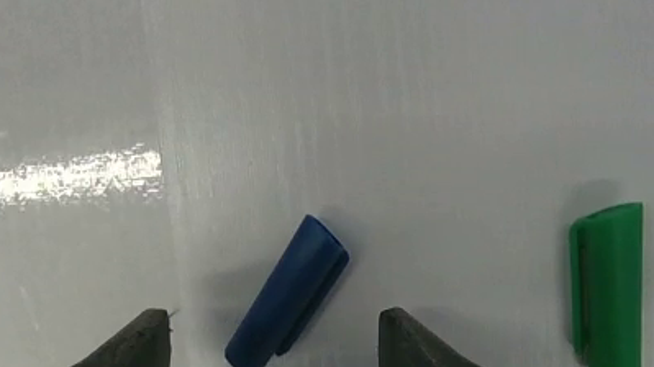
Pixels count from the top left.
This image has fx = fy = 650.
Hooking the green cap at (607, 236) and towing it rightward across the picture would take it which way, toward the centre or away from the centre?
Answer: away from the centre
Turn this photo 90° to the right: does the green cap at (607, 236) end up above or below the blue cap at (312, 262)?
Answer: below
